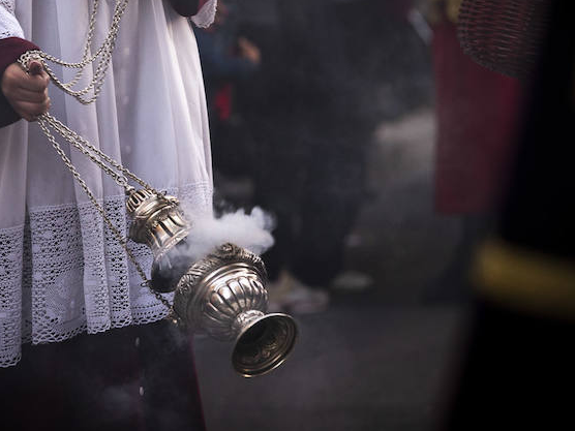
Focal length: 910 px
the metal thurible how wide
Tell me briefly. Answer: Just about 0.2 metres.
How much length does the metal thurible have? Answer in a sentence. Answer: It comes to about 0.4 metres.
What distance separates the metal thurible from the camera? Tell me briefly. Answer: 1.6 metres, roughly.
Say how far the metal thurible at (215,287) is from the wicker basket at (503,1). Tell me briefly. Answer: Around 0.8 metres.
